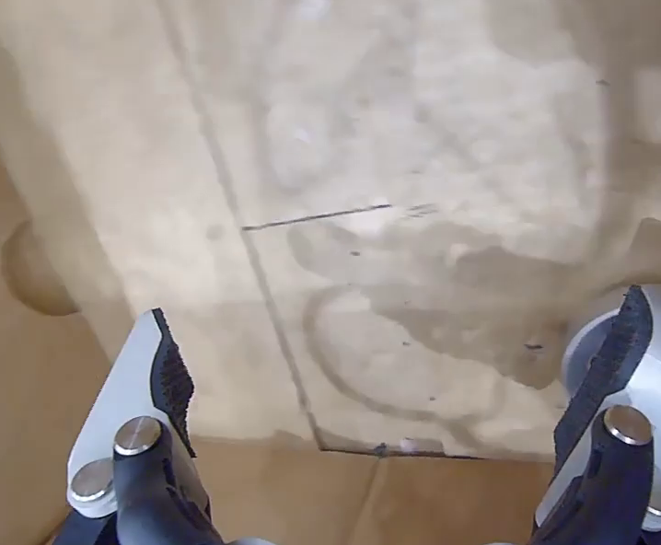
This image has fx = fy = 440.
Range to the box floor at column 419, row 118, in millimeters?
133 mm.
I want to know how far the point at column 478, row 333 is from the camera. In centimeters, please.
15.3 cm.
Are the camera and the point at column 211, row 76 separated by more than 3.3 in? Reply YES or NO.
YES.
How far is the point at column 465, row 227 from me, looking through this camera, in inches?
5.5 in.
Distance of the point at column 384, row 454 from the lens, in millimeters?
198 mm.
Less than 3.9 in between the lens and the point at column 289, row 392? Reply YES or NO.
NO.
